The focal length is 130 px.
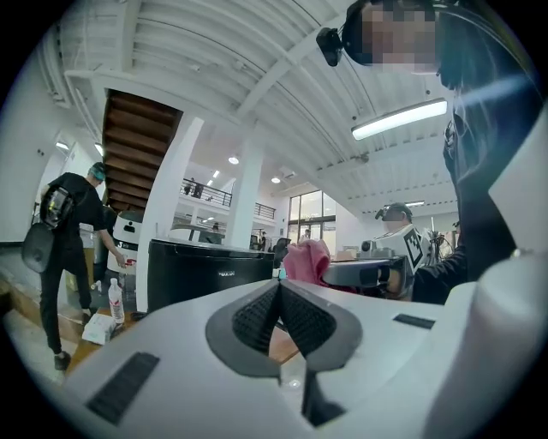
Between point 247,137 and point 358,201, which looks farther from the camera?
point 358,201

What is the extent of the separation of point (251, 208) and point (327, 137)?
5.338 feet

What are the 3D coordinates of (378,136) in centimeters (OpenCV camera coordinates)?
(156.7, -121.0, 150.4)

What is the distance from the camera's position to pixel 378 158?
176.3 centimetres

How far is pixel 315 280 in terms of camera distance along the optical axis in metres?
0.160

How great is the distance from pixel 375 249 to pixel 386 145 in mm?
2493

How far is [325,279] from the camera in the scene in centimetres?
15.2

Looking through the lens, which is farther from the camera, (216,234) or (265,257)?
(216,234)

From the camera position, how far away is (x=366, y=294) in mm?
146

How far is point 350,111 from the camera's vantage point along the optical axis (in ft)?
4.133

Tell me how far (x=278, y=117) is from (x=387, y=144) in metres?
1.812

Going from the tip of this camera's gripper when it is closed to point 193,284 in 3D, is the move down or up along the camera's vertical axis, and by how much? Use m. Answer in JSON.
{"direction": "down", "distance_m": 0.136}

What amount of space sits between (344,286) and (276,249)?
7.554ft

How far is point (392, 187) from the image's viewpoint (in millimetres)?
2707

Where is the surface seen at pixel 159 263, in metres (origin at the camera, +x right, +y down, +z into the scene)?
(-0.286, 0.119, 0.242)

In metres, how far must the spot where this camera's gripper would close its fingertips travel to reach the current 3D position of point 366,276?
0.115

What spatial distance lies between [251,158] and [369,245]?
162.0 centimetres

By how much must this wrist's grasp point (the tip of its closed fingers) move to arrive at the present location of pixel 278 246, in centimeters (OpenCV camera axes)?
(3.6, 54.1, 229.2)

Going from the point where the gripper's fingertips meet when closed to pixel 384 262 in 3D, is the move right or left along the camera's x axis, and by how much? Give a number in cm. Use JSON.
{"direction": "right", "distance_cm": 14.1}

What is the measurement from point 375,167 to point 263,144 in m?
2.311

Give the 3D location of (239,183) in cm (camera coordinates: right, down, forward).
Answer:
(-44.2, -38.4, 148.7)

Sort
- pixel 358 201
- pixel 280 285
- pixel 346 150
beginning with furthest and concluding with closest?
pixel 358 201 → pixel 346 150 → pixel 280 285

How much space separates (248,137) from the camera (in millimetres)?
1673

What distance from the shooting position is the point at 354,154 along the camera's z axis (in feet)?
6.684

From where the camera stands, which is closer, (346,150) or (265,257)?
(265,257)

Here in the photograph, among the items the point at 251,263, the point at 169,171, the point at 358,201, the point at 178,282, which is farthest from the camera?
the point at 358,201

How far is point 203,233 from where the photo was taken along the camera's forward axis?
1506 mm
